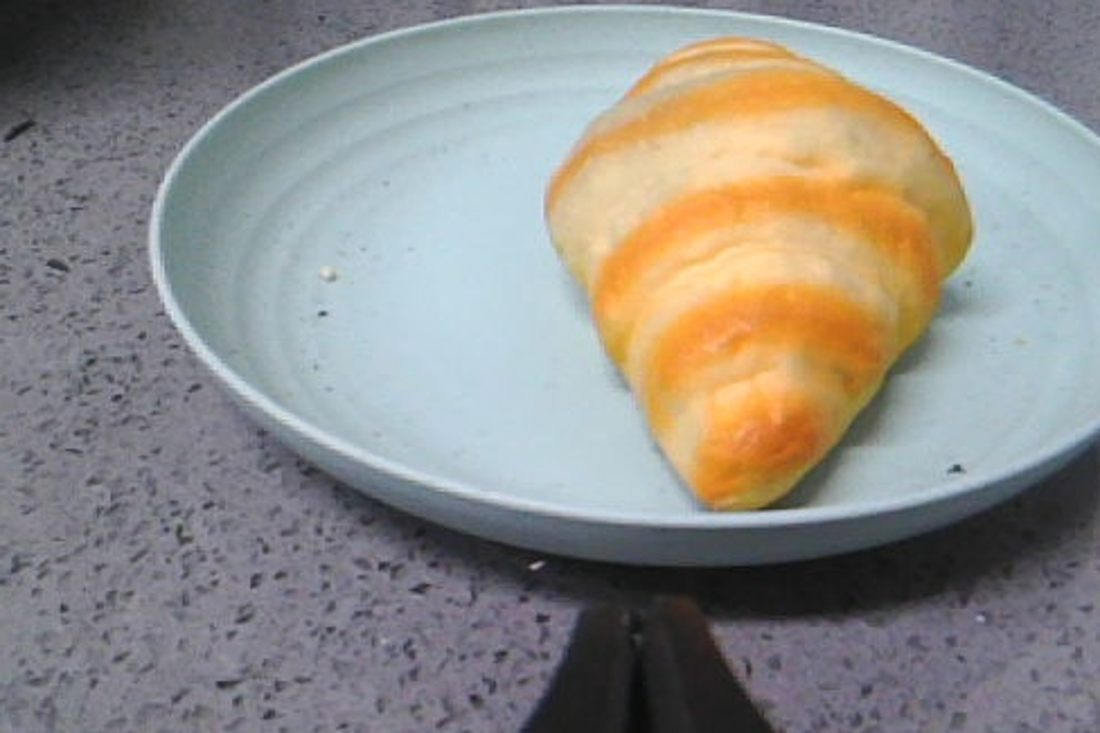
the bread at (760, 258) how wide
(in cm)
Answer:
7.3 cm
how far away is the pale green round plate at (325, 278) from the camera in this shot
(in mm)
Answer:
236 mm
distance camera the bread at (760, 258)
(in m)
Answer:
0.188 m
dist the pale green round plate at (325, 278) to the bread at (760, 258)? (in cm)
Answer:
10.0 cm
